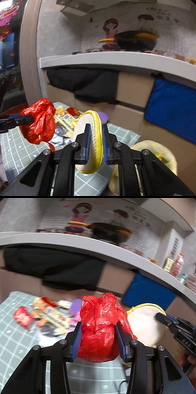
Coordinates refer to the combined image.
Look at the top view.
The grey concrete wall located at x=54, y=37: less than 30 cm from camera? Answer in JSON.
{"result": false}
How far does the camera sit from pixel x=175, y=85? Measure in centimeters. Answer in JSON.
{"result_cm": 24.1}
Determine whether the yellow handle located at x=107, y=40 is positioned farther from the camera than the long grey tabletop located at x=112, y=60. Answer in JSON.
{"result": true}
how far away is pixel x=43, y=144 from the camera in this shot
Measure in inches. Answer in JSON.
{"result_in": 12.6}
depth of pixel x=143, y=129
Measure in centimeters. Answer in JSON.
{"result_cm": 37.4}
